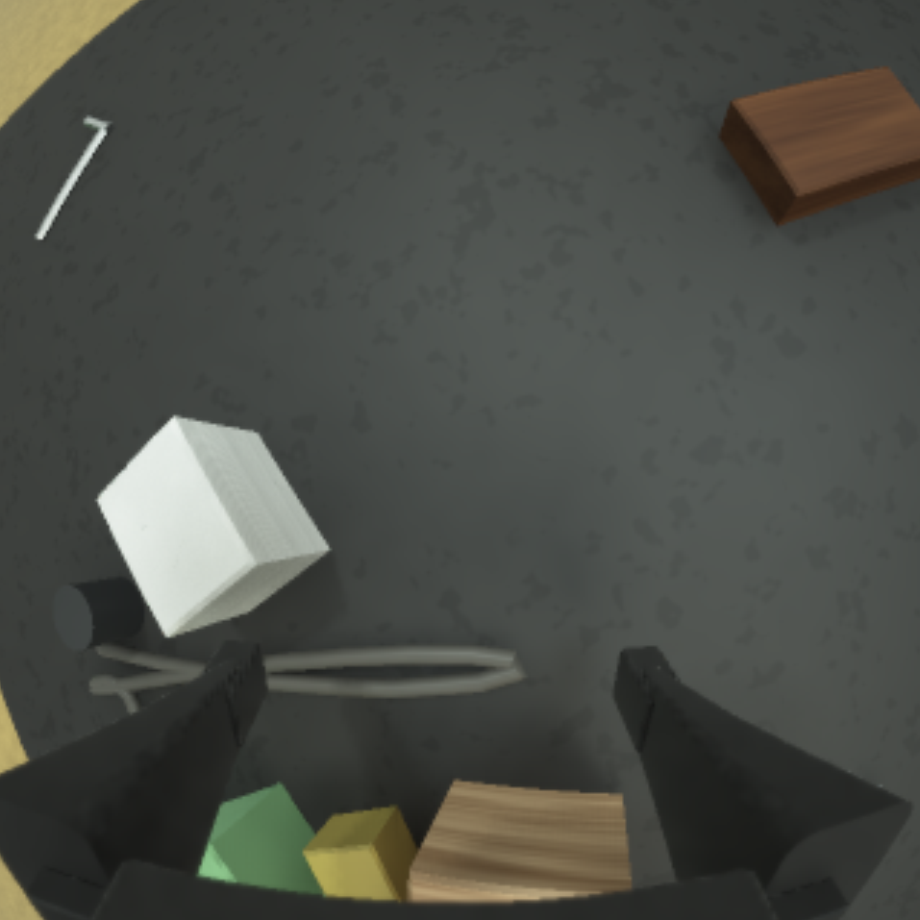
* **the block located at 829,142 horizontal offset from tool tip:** 4.2 inches right.
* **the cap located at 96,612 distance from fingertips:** 4.7 inches.
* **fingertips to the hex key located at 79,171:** 6.6 inches left, then 6.1 inches up, then 4.8 inches forward.
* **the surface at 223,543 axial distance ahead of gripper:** 0.6 inches.
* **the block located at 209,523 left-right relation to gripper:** Left.
